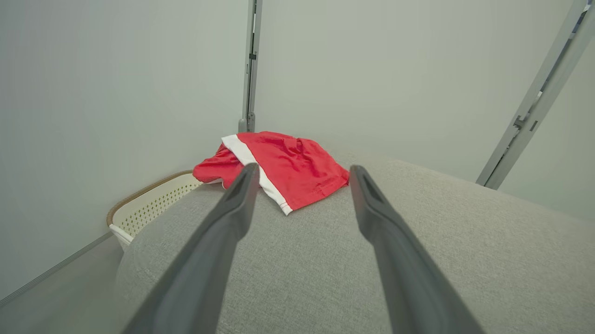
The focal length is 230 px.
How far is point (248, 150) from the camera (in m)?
0.415
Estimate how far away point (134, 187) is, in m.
0.602
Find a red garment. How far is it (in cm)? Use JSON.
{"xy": [302, 175], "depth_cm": 38.2}
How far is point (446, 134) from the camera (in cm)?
79.2
